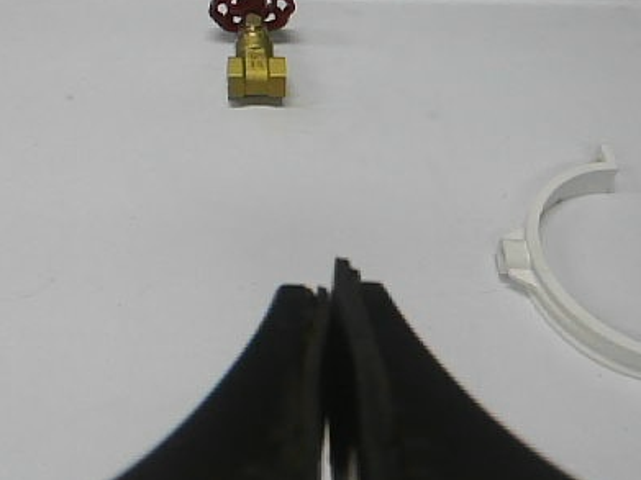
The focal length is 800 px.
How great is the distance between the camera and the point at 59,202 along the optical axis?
412 millimetres

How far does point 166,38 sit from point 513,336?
27.6 centimetres

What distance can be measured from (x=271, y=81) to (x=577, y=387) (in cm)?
22.7

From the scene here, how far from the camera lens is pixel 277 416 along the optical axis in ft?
0.279

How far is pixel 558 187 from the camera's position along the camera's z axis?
0.428m

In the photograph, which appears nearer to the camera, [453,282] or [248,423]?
[248,423]

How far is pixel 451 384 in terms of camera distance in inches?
3.66

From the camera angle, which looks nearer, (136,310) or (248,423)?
(248,423)

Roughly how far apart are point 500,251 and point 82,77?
258mm

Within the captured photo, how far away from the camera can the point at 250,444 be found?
3.12 inches

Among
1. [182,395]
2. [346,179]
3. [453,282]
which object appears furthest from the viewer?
[346,179]

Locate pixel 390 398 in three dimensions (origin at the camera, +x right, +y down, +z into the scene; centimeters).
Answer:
(0.8, 1.7, 8.8)

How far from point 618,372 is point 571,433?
0.135ft

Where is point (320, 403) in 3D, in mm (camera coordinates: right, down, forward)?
(0, 19, 95)

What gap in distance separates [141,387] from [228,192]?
0.115 m

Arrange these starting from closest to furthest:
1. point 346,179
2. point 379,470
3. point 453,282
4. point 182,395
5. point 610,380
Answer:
1. point 379,470
2. point 182,395
3. point 610,380
4. point 453,282
5. point 346,179

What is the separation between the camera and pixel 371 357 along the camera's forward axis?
99 mm

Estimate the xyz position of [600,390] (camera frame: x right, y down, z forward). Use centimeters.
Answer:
(12.7, 6.8, 37.6)

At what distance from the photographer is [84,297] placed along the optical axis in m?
0.380

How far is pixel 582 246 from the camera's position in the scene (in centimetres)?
42.6

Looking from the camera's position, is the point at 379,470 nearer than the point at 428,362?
Yes

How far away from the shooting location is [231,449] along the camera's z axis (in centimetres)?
7.8

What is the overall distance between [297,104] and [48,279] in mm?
173
